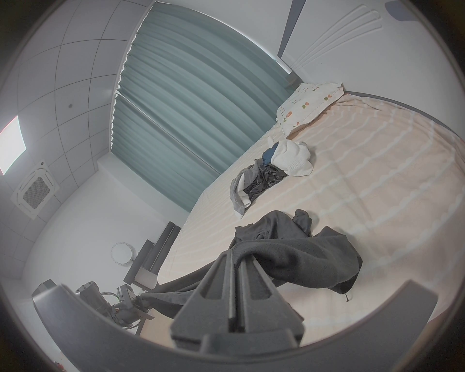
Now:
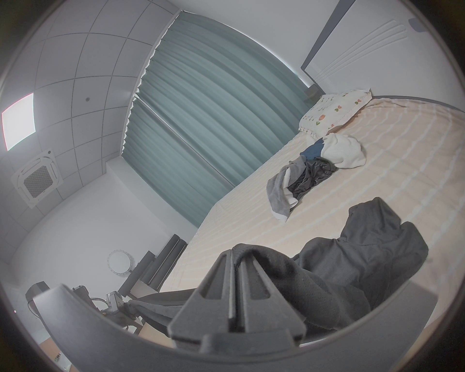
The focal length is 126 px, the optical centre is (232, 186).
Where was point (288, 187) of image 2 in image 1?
[243, 190]
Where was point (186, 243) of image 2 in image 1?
[180, 229]
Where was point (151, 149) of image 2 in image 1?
[139, 143]
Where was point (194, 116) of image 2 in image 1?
[175, 109]
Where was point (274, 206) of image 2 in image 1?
[234, 205]
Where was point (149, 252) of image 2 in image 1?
[147, 241]
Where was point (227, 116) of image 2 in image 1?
[208, 107]
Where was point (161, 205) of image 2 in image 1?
[155, 195]
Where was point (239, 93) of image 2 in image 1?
[218, 83]
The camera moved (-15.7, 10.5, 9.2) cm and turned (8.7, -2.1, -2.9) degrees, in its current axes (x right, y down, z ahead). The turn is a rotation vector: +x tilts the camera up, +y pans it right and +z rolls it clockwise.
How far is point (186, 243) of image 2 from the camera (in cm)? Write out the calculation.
Same point in image 1: (180, 229)
Lens distortion: too large to triangulate
Depth: about 259.2 cm
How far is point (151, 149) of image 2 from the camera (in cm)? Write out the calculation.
Same point in image 1: (139, 143)
Lens distortion: too large to triangulate
Depth: about 217.3 cm
